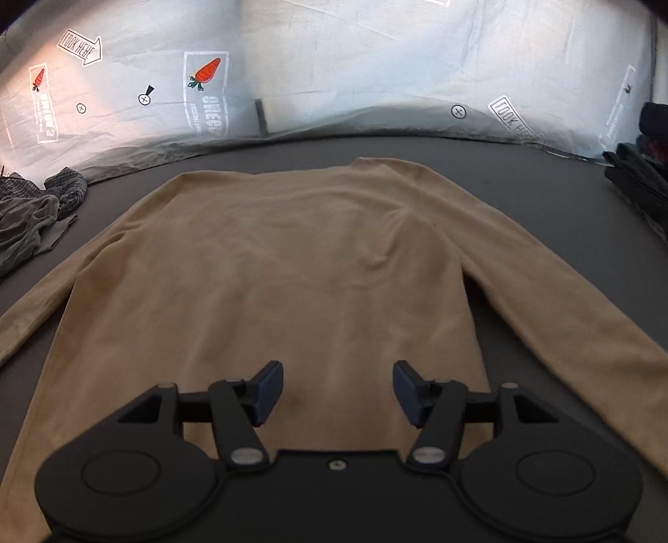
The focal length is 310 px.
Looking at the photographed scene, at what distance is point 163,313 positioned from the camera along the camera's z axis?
0.689ft

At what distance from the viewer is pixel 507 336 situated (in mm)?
198

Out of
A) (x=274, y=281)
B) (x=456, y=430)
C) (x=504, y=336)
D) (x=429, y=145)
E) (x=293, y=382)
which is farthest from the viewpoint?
(x=429, y=145)

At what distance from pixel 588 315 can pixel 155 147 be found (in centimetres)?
73.8

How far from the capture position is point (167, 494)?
4.0 cm

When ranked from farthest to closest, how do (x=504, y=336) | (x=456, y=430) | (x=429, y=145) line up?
1. (x=429, y=145)
2. (x=504, y=336)
3. (x=456, y=430)

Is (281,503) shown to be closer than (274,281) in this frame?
Yes

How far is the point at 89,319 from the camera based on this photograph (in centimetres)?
19.9

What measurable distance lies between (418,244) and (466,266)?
0.134 feet

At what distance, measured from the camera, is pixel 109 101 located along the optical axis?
40.2cm

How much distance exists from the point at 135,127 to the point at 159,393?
0.64 metres

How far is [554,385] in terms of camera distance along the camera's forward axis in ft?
0.54

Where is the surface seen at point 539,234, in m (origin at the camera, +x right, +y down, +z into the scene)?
(0.218, -0.060, 0.283)

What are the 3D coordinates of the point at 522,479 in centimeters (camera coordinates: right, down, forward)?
(3.5, 3.6, 4.3)

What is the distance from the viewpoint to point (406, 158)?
0.42 m

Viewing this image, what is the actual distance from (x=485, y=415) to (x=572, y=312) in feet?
0.60

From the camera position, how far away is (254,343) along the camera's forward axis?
0.623ft

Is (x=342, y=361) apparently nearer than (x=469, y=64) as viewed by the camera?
Yes

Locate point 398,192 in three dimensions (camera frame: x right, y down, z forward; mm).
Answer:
(64, -106, 322)

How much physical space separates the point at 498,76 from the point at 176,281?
620mm

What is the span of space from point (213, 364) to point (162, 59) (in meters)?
0.54

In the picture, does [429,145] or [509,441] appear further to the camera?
[429,145]

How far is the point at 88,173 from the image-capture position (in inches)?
19.98
